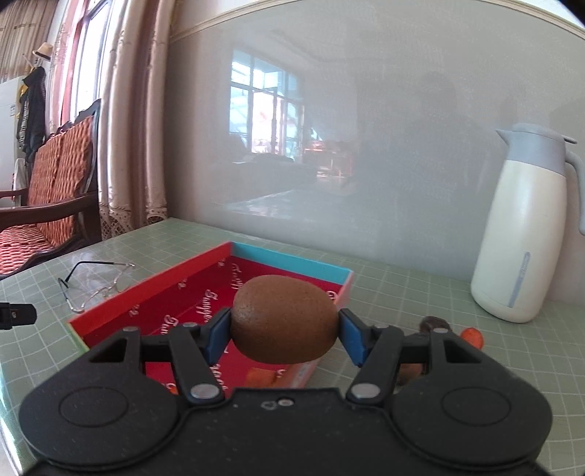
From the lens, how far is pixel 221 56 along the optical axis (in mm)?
517

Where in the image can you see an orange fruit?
(261, 377)

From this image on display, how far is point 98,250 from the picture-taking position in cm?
42.7

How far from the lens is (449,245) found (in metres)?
0.41

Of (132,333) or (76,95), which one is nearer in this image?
(132,333)

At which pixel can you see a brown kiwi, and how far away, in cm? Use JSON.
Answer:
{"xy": [285, 318], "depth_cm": 10.8}

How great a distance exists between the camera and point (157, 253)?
0.44m

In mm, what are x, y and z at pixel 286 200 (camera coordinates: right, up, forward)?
(-2, 97, 546)

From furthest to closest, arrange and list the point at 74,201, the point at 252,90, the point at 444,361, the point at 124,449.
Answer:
the point at 74,201 → the point at 252,90 → the point at 444,361 → the point at 124,449

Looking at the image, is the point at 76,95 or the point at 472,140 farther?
the point at 76,95

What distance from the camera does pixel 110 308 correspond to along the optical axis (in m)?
0.20

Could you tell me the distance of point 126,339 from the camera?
75 mm

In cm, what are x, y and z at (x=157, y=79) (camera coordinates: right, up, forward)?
(-32.9, 43.0, 53.6)

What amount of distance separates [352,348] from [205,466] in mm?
78

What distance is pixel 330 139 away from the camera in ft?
1.52

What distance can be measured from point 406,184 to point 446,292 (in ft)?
0.62

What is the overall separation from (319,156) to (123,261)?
0.40m

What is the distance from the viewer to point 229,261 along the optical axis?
0.35 metres

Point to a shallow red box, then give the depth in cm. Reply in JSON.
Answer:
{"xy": [190, 293], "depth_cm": 29.5}

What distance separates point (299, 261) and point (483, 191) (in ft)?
1.07
